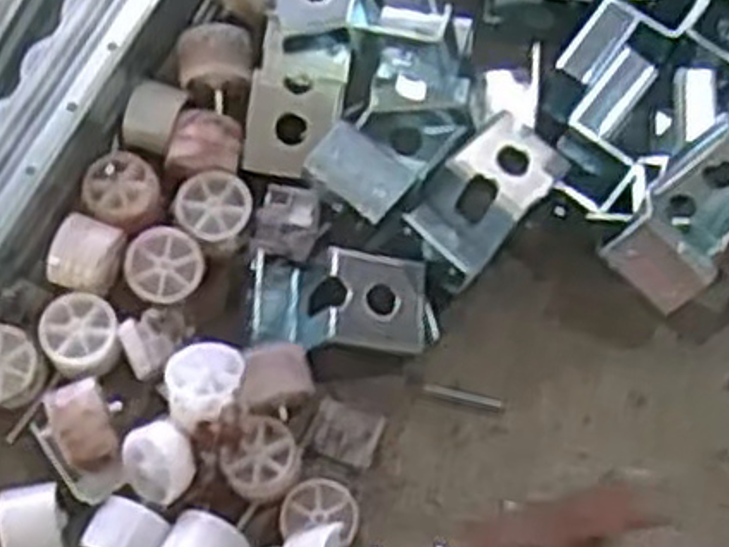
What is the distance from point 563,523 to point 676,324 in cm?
25.8

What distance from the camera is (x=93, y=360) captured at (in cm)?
55.7

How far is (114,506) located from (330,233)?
0.552 feet

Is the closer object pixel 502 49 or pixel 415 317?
pixel 415 317

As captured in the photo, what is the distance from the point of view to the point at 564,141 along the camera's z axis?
610 mm

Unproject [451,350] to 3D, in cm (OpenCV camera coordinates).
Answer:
(4.1, 3.7, 59.1)

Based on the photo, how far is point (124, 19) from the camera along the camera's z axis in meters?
0.590

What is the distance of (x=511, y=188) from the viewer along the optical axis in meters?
0.583

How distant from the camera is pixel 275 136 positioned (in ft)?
1.941

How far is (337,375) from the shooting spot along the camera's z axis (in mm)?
580

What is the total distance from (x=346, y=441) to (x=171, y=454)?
8.2cm

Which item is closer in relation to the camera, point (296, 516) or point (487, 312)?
point (296, 516)

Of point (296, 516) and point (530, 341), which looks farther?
point (530, 341)

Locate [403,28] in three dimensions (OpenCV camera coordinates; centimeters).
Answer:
(1.8, -11.7, 59.8)

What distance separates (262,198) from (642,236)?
177 mm

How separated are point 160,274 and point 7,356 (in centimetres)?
7.8

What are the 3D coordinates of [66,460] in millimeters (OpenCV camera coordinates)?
(-130, 81, 537)

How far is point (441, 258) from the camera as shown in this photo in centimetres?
58.5

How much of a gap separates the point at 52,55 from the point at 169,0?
6.3cm

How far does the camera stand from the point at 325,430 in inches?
22.23

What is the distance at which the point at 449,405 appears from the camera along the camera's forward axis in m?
0.584
